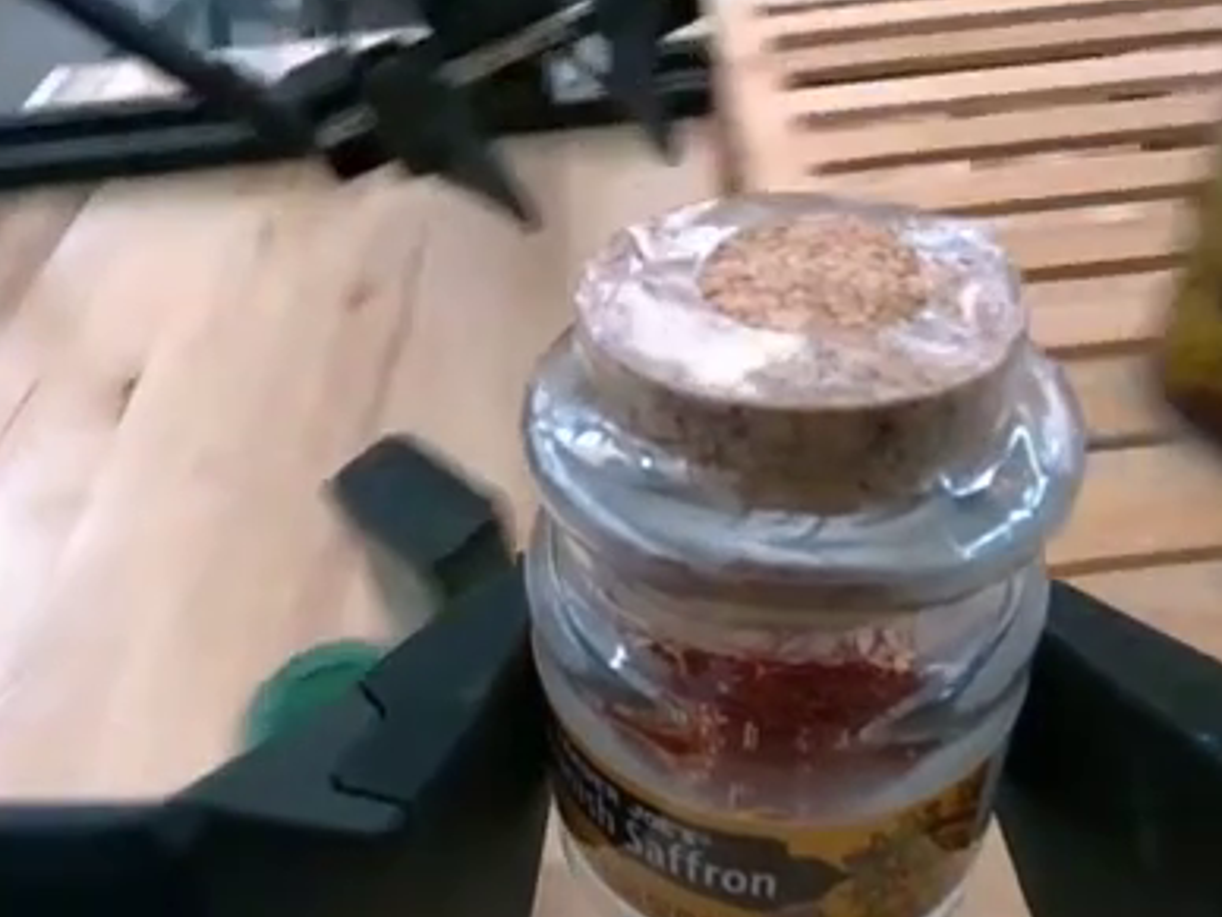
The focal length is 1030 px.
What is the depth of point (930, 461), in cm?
6.7
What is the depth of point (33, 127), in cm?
68.5
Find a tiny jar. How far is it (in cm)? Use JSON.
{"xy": [804, 423], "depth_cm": 6.4}
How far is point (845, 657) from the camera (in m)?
0.069
